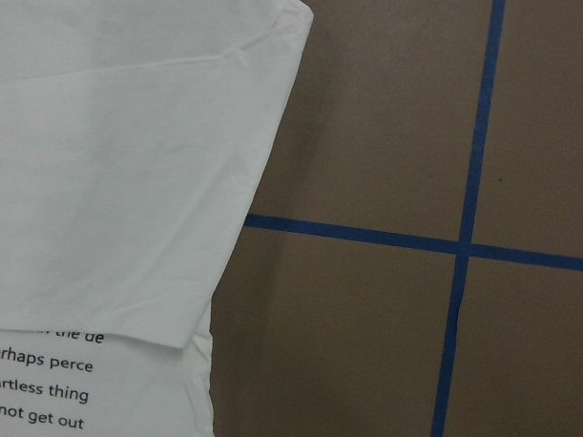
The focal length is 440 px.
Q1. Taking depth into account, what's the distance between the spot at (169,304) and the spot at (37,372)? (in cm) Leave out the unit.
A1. 11.2

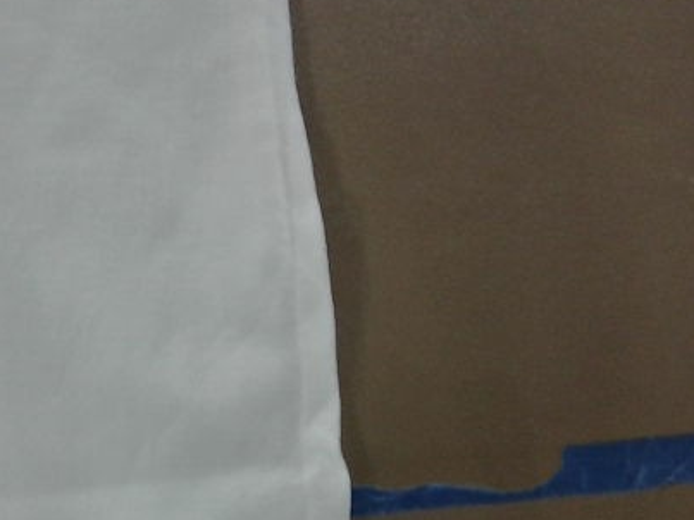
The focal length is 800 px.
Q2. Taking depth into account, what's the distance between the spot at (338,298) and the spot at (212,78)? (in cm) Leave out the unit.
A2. 5.1

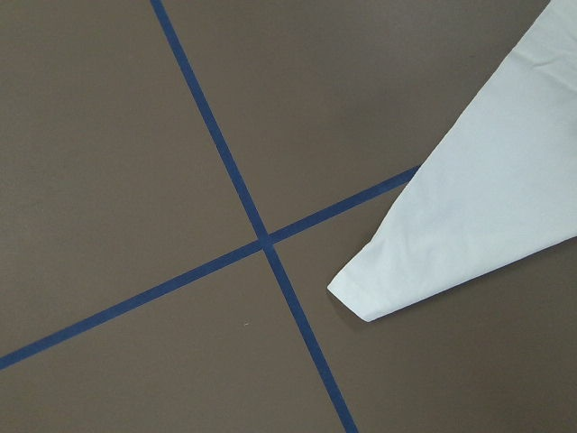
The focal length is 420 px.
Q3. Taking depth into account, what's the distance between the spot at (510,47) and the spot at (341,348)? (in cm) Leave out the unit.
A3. 33.0

